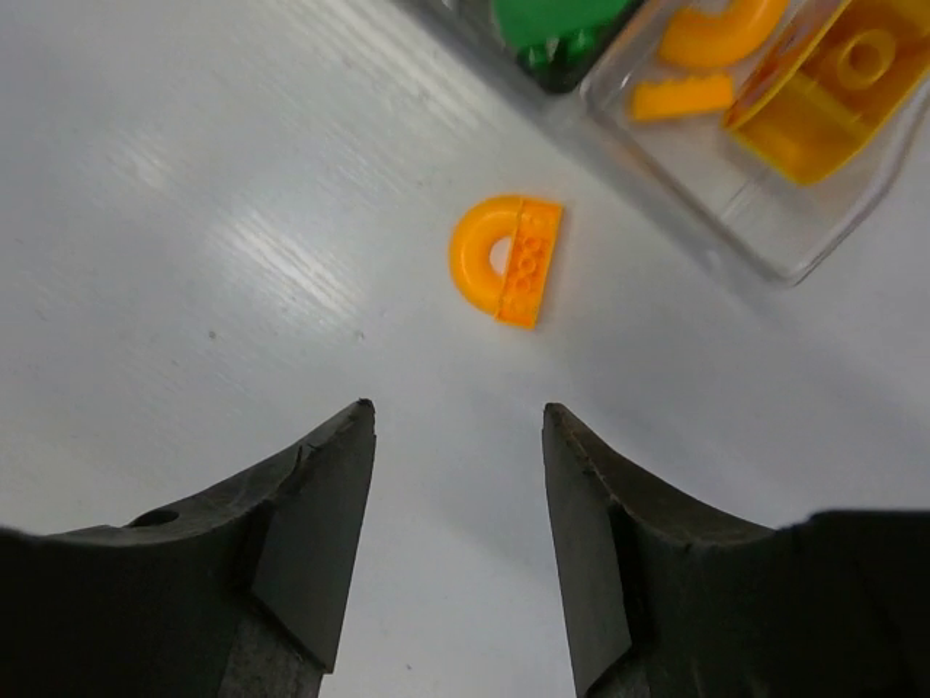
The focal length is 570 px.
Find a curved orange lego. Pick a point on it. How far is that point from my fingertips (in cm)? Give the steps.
Where the fingertips would meet: pixel (456, 417), depth ≈ 14.9 cm
Curved orange lego: pixel (699, 42), depth ≈ 18.9 cm
Forward = object depth − fingertip depth = 18.9 − 14.9 = 4.0 cm
Right of the fingertips ≈ 8.0 cm
Down from the fingertips ≈ -12.0 cm
Total distance = √(forward² + right² + down²) = √(4.0² + 8.0² + (-12.0)²) = 15.0 cm
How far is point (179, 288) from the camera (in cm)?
23.5
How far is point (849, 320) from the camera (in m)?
0.22
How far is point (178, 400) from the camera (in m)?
0.25
